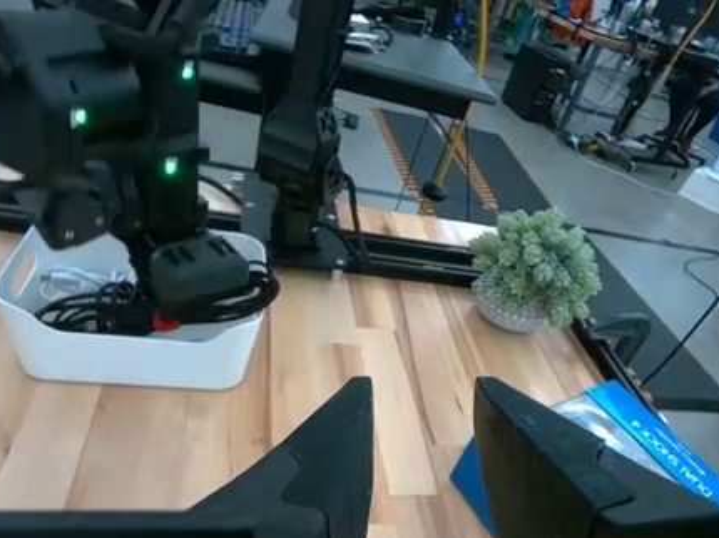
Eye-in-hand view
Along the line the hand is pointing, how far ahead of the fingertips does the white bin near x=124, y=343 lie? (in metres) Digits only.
0.286
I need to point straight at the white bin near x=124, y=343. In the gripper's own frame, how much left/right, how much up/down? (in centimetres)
left 21.1, down 12.1
